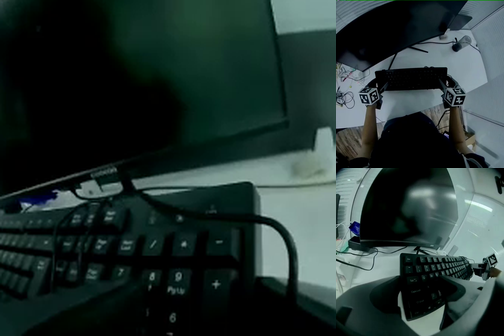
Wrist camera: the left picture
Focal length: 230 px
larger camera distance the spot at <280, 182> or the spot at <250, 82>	spot at <280, 182>
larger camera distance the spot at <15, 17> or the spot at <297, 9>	spot at <297, 9>
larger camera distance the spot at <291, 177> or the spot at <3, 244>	spot at <291, 177>
